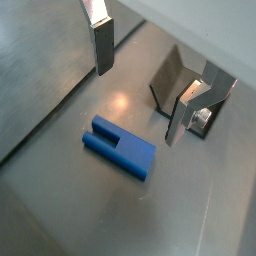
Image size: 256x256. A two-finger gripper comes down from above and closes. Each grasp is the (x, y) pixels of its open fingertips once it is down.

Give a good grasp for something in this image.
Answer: [[107, 170], [127, 129]]

